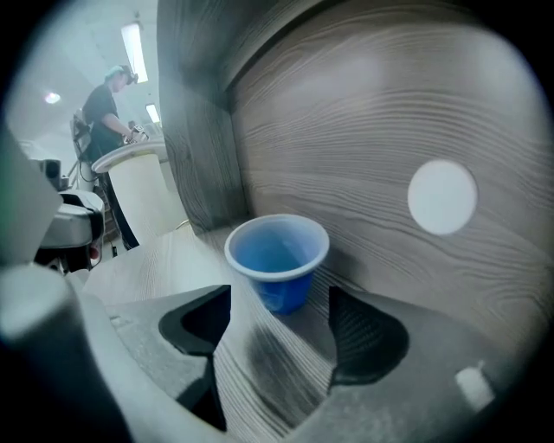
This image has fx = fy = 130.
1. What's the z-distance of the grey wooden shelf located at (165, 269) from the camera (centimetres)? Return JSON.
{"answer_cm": 17}
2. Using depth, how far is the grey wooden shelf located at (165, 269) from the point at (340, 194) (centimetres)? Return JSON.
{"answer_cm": 28}
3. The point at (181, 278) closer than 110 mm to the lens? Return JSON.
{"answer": false}
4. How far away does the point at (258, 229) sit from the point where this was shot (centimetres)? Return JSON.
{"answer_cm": 12}
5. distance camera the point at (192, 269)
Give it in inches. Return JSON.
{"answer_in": 7}
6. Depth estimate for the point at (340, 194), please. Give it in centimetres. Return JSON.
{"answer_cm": 11}
